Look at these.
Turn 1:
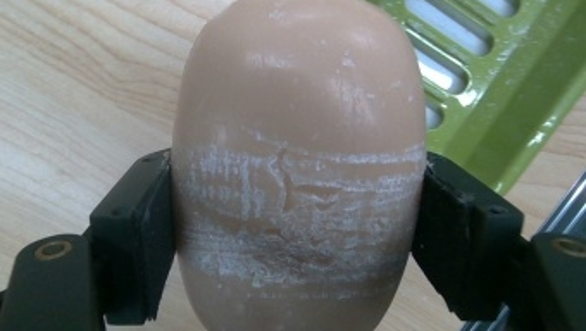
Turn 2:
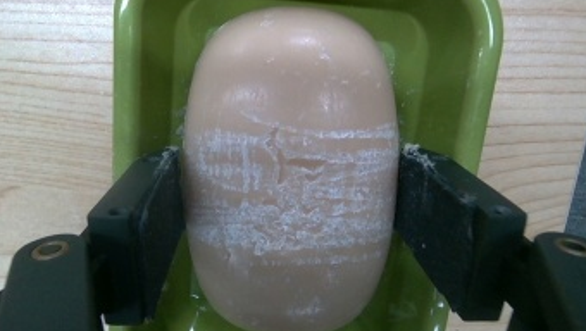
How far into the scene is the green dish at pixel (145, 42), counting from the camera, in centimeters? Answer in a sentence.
Relative to the camera, the green dish at pixel (145, 42) sits at a depth of 8.9 cm.
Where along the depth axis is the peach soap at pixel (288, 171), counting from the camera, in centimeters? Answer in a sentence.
The photo places the peach soap at pixel (288, 171) at a depth of 7.9 cm.
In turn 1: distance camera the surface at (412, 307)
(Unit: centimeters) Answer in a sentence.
The surface at (412, 307) lies at roughly 19.4 cm from the camera.
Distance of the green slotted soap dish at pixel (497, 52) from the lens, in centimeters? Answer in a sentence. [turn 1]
The camera depth at the green slotted soap dish at pixel (497, 52) is 15.9 cm.
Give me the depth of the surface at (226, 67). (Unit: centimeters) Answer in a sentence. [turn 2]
From where the picture was taken, the surface at (226, 67) is about 7.6 cm away.
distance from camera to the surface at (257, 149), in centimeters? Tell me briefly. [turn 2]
The camera depth at the surface at (257, 149) is 7.8 cm.
